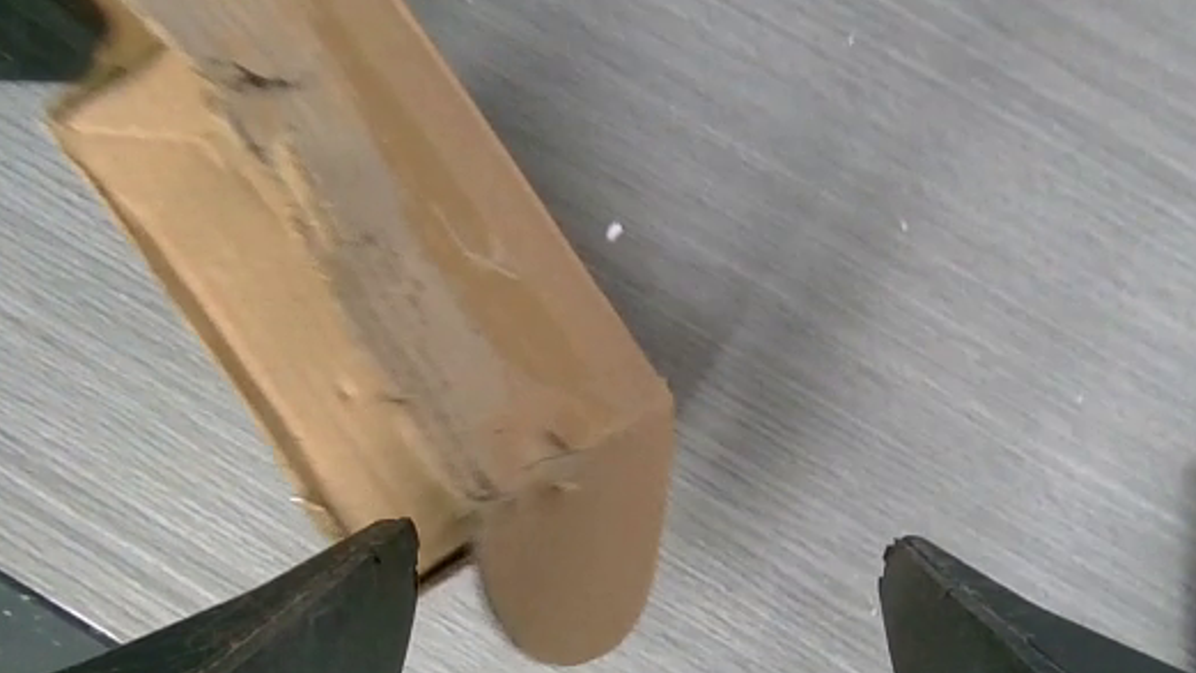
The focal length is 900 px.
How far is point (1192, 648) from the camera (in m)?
0.259
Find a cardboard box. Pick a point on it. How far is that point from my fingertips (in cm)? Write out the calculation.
Where the fingertips would meet: pixel (645, 553), depth ≈ 14.9 cm
Cardboard box: pixel (320, 194), depth ≈ 12.3 cm
Forward = object depth - fingertip depth = 12.3 - 14.9 = -2.6 cm
Right of the fingertips ≈ -4.4 cm
Down from the fingertips ≈ -5.2 cm
Distance = √(forward² + right² + down²) = √((-2.6)² + (-4.4)² + (-5.2)²) = 7.3 cm
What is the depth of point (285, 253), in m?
0.165
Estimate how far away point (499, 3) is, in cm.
25.4
